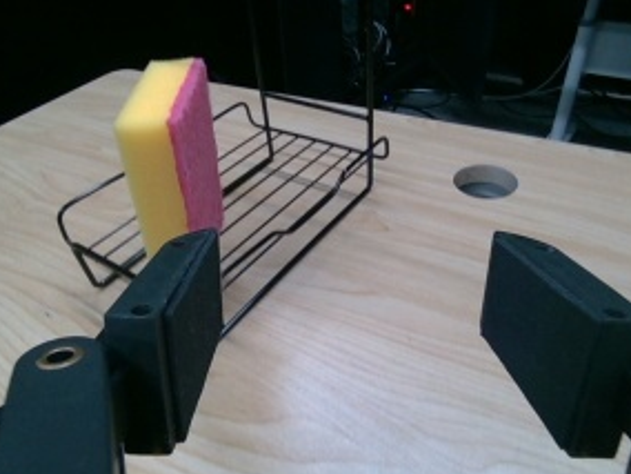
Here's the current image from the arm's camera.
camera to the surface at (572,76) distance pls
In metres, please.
1.447 m
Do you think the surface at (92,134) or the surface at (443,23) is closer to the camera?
The surface at (92,134)
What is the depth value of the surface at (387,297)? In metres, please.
0.306 m
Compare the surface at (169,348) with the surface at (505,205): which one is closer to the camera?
The surface at (169,348)
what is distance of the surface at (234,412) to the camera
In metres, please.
0.254 m
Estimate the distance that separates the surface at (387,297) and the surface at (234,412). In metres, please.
0.117 m
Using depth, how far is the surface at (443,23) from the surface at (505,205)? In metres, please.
1.534 m
